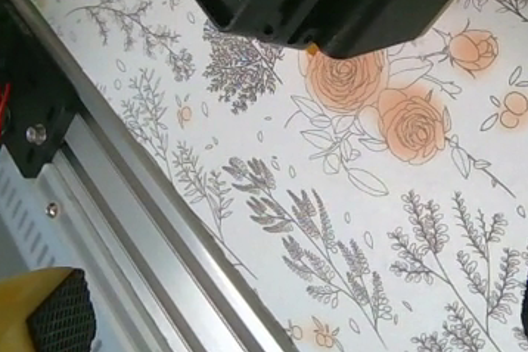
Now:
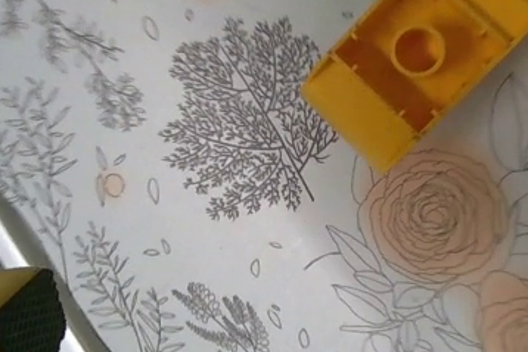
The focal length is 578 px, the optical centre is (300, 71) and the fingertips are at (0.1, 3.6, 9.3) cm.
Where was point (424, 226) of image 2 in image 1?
[339, 76]
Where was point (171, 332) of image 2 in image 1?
[225, 193]
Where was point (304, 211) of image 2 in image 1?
[278, 91]
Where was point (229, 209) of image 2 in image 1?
[242, 106]
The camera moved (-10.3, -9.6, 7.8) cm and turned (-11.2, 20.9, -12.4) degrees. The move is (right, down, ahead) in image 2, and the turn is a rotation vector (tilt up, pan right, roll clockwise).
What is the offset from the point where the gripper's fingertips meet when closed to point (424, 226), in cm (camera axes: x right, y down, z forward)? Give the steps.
Match in image 1: (339, 76)
Lens distortion: small
Without the rotation = (339, 76) rotated by (11.2, -20.9, 12.4) degrees = (133, -56)
Parallax in x = 133 - 424 = -291 px
Pixels from centre = 133 - 300 = -167 px
Depth = (focal length * move right - pixels from centre * move ahead) / parallax = (578 * (-10.3) - (-167) * 7.8) / (-291) = (-5953.4 - (-1302.6)) / (-291) = -4650.8 / (-291) = 16.0 cm
Right of the camera = (x - centre x) * depth / focal length = (424 - 300) * 16.0 / 578 = 3.4 cm
Down from the camera = (y - centre y) * depth / focal length = (226 - 71) * 16.0 / 578 = 4.3 cm
Offset = (right, down, depth) - fingertips = (3.4, 4.3, 16.0) - (0.1, 3.6, 9.3) = (3.3, 0.7, 6.7) cm
Would the fingertips close on that exact spot? no
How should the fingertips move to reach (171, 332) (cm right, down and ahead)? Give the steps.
Match in image 1: (225, 193)
Lens distortion: small
Without the rotation = (225, 193) rotated by (11.2, -20.9, 12.4) degrees = (-22, 40)
Parallax in y = 40 - 332 = -292 px
Pixels from centre = 40 - 71 = -31 px
Depth = (focal length * move down - pixels from centre * move ahead) / parallax = (578 * (-9.6) - (-31) * 7.8) / (-292) = (-5548.8 - (-241.8)) / (-292) = -5307 / (-292) = 18.2 cm
Right of the camera = (x - centre x) * depth / focal length = (171 - 300) * 18.2 / 578 = -4.1 cm
Down from the camera = (y - centre y) * depth / focal length = (332 - 71) * 18.2 / 578 = 8.2 cm
Offset = (right, down, depth) - fingertips = (-4.1, 8.2, 18.2) - (0.1, 3.6, 9.3) = (-4.2, 4.6, 8.9) cm
Would the fingertips close on that exact spot? no
